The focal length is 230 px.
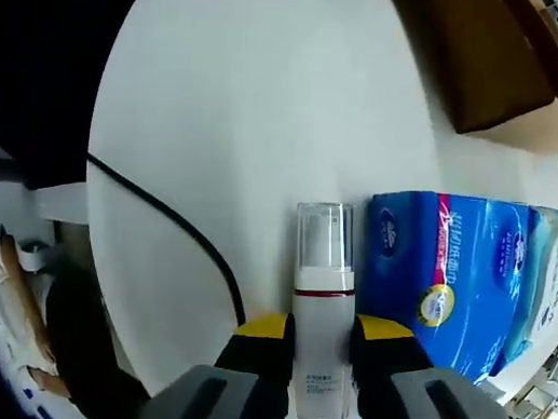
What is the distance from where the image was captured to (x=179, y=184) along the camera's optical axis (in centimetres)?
14.6

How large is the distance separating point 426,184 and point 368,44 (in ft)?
0.51

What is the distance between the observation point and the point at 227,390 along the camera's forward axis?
5.0cm

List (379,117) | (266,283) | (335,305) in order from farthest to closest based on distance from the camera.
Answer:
(379,117)
(266,283)
(335,305)

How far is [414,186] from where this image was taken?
155mm

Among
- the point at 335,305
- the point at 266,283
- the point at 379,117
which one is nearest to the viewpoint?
the point at 335,305

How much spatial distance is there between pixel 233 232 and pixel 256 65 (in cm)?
13.7

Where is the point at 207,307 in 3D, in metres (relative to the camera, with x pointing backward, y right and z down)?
(-0.136, -0.049, 0.063)

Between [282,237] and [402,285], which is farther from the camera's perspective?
[282,237]

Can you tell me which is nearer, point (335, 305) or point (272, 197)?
point (335, 305)

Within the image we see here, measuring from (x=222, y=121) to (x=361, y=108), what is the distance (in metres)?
0.11

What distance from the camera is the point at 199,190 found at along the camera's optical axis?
14.6cm

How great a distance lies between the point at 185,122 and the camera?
0.15 meters

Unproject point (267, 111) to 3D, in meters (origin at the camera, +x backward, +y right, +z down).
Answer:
(-0.157, -0.010, -0.072)

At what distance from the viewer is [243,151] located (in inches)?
5.97

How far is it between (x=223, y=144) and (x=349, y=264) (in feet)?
0.37

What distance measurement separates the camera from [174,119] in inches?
6.02

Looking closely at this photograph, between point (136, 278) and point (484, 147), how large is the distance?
0.35m

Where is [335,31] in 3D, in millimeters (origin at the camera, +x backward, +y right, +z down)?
(-176, 49, -184)

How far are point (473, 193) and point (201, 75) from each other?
271 mm

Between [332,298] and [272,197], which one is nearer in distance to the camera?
[332,298]

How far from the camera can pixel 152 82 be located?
0.16m

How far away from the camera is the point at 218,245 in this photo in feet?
0.47
